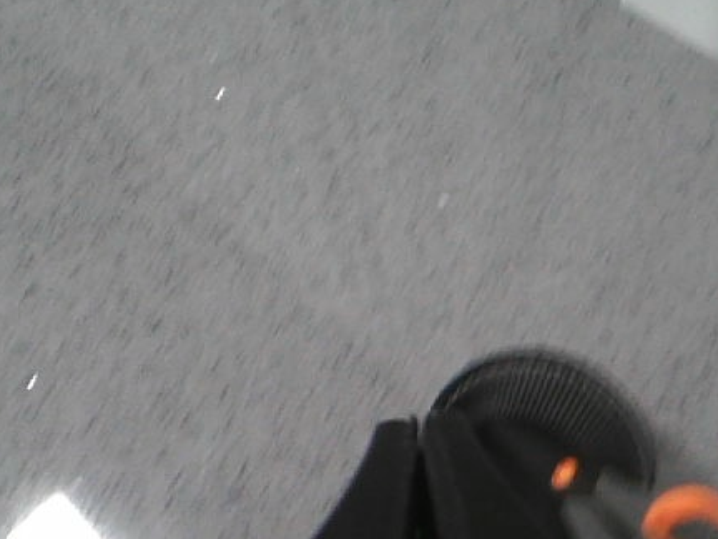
Camera-to-point at (484, 80) range, in meters? 0.510
Camera-to-point at (275, 443) range, in meters? 0.418
Camera-to-point at (401, 498) range, in meters? 0.089
Camera-to-point at (645, 451) range, in meters? 0.300
Camera-to-point at (92, 459) range, in meters? 0.423
Camera-to-point at (436, 215) range, in meters? 0.470
